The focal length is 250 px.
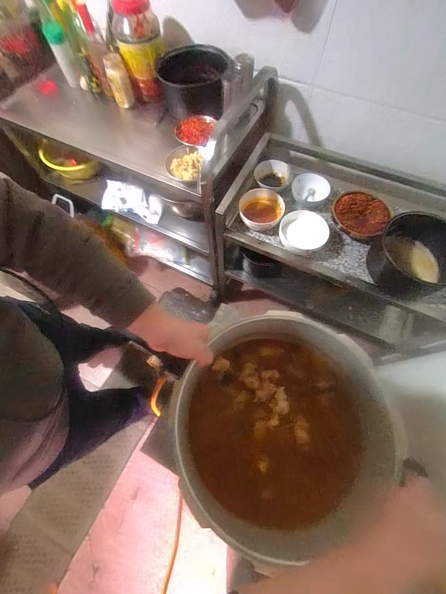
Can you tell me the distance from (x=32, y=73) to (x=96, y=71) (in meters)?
0.318

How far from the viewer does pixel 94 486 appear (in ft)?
3.605

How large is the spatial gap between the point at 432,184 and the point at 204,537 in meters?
1.570

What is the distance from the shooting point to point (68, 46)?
83.1cm

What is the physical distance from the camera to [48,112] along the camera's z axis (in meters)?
1.010

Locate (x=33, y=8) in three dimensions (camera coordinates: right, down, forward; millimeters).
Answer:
(-625, -951, 814)

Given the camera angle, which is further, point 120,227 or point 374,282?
point 120,227

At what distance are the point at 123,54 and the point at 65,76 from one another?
0.311 metres

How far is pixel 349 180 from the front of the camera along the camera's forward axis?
919 mm

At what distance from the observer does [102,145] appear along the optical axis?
0.997 meters

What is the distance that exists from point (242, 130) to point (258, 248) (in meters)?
0.524

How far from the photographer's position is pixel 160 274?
152.4 cm

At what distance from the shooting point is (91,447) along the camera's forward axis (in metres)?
0.663

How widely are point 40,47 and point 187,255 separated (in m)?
0.921

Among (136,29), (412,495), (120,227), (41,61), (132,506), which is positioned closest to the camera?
(412,495)

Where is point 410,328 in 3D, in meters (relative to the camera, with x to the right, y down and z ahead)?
(0.709, 0.119, 0.933)

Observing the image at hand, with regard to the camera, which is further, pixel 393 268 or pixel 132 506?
pixel 132 506

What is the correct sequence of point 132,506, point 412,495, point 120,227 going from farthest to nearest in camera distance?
point 120,227
point 132,506
point 412,495

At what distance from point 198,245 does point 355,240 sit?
0.583m

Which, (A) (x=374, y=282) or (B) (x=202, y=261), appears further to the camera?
(B) (x=202, y=261)

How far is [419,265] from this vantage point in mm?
790

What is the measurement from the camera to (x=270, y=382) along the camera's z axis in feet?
1.633

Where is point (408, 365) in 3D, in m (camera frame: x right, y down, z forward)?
(0.721, 0.265, 0.958)
